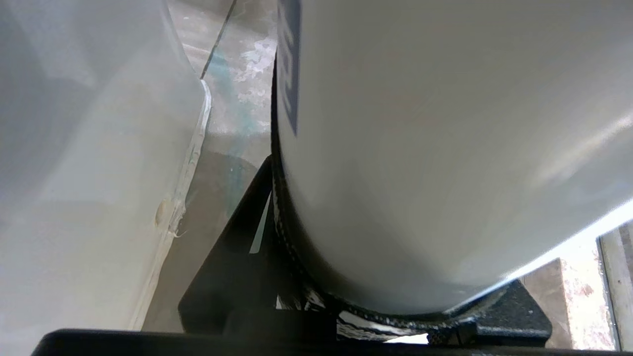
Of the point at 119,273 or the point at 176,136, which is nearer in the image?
the point at 119,273

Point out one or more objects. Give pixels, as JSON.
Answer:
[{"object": "large white container", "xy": [445, 148]}]

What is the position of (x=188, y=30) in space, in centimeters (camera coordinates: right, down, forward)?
(-11.9, -13.5, 28.8)

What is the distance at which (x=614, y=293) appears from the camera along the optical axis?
0.258 metres

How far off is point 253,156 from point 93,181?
11.7 centimetres

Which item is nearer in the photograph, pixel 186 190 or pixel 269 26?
pixel 186 190

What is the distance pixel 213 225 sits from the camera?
24.1cm

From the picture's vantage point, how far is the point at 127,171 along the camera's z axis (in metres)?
0.196

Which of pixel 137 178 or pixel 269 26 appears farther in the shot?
pixel 269 26

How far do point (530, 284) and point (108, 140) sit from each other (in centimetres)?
34.8

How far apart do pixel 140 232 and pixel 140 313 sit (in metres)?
0.055

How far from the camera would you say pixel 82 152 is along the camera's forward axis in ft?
0.535

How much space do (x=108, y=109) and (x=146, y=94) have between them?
0.032 meters

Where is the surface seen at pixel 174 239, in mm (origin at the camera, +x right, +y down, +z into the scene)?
(-106, 45, 234)

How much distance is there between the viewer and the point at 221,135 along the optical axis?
0.879 feet

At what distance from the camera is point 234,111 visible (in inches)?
10.91

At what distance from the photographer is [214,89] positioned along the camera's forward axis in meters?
0.281

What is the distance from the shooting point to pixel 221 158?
0.856 ft
